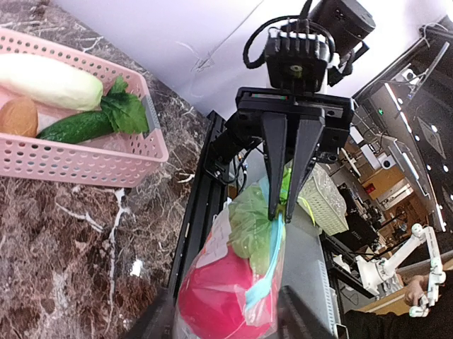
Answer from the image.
Gripper needs to go left or right to reach the dark green cucumber?
Answer:
left
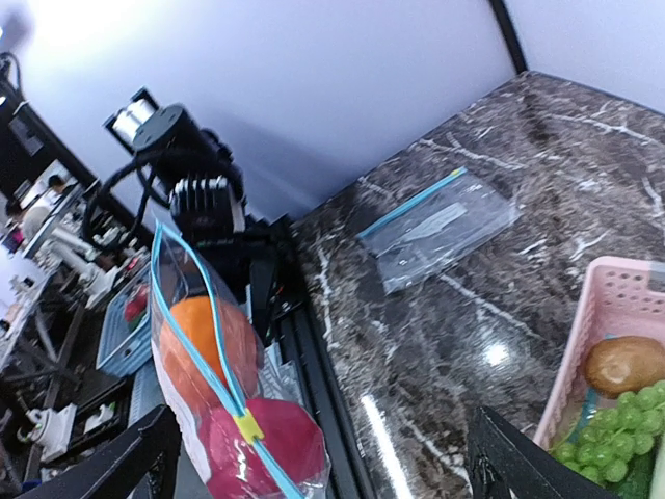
Gripper needs to go left or right to reach the potato?
Answer:
right
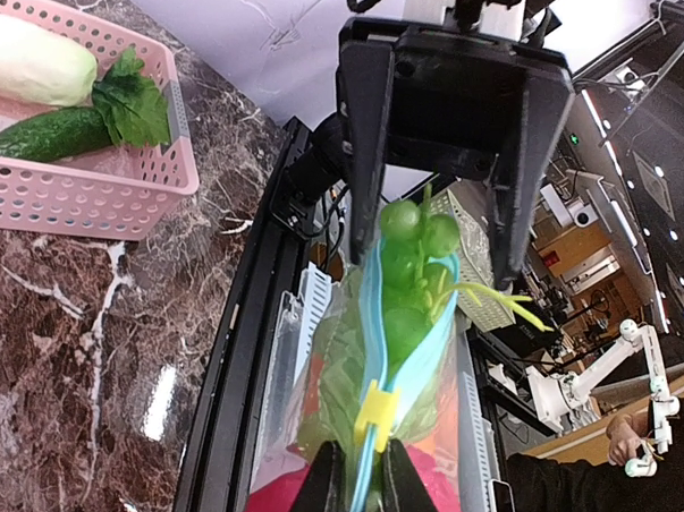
Gripper needs to go left or right to reach the dark green cucumber?
Answer:
left
